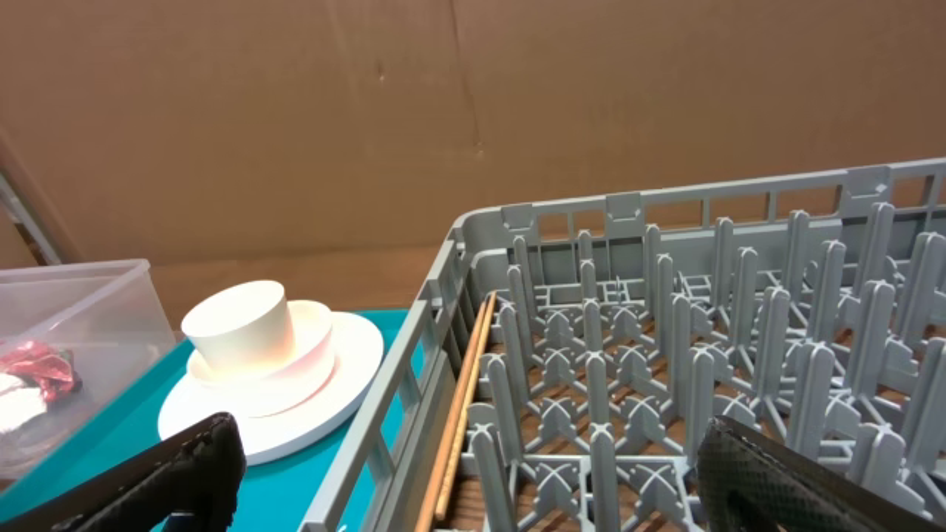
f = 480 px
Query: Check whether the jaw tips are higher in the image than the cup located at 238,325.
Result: No.
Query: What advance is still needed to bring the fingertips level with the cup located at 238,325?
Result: 23.0 centimetres along the approach axis.
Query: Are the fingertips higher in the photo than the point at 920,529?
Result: Yes.
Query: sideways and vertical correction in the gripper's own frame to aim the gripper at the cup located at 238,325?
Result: Shift 17.2 centimetres to the left and 11.7 centimetres down.
